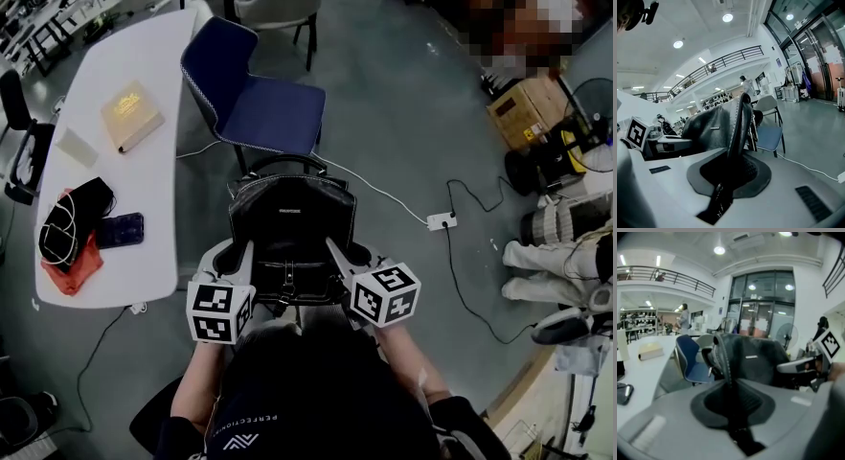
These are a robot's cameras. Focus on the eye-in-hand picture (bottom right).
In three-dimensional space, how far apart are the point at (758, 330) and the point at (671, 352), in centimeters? About 323.8 cm.
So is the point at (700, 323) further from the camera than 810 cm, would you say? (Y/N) N.
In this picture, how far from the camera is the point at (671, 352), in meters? About 0.404 m.
